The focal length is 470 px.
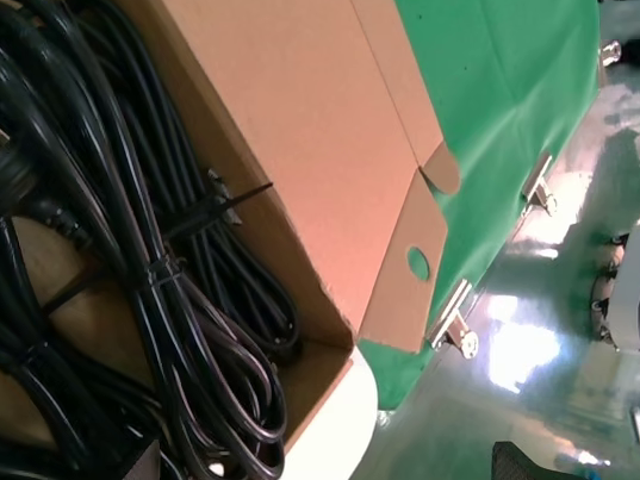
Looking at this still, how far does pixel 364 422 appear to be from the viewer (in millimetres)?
330

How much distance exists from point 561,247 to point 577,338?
725 mm

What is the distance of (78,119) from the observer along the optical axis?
140 millimetres

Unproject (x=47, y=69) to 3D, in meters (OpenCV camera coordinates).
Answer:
(-0.082, -0.051, 0.136)

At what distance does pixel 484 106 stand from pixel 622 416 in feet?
15.01

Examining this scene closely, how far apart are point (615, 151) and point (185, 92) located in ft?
12.95

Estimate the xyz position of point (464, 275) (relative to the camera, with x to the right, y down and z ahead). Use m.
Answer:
(0.134, 0.034, 0.443)

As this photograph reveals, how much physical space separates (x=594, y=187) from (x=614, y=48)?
2.88 meters

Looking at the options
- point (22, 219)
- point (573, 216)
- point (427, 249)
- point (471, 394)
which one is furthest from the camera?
point (573, 216)

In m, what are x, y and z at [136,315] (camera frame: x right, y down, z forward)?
(-0.065, 0.027, 0.162)

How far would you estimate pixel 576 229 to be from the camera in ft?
9.93

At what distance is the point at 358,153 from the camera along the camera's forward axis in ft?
0.95

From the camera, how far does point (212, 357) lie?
173 mm

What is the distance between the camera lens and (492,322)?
2.38 m

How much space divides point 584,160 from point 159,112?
3.40 m

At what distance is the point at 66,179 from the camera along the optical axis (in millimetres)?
141

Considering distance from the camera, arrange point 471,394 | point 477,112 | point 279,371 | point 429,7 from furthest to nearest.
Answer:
point 471,394 > point 477,112 > point 429,7 > point 279,371

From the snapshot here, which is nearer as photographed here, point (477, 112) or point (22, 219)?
point (22, 219)

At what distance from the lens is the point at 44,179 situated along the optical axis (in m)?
0.14

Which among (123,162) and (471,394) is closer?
(123,162)

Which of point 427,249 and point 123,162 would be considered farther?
point 427,249

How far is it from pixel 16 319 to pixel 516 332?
2712 mm

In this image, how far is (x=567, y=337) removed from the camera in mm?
3054
